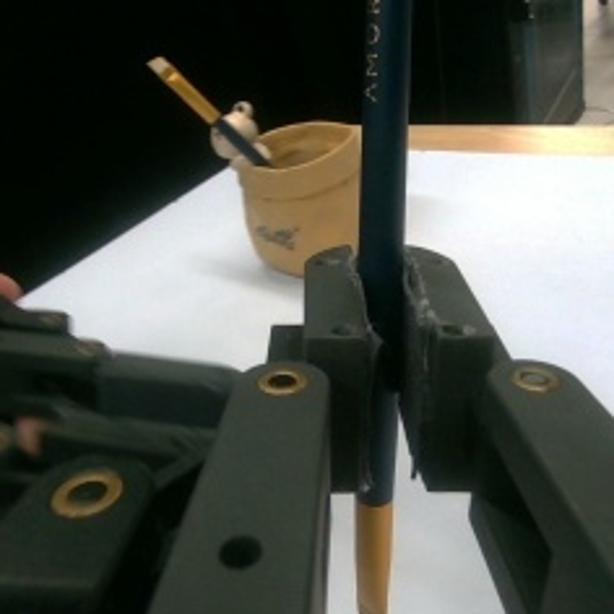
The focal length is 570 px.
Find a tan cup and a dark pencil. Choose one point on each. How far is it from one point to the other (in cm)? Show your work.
Tan cup: pixel (300, 191), depth ≈ 31.5 cm
Dark pencil: pixel (378, 292), depth ≈ 9.9 cm
Difference in the image plane ≈ 6.9 cm
Depth difference = 31.5 - 9.9 = 21.6 cm
Distance = sqrt(difference in the image plane^2 + depth difference^2) = sqrt(6.9^2 + 21.6^2) = 22.7 cm
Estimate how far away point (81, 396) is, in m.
0.142
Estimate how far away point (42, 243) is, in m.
1.010
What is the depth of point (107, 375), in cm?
13.5
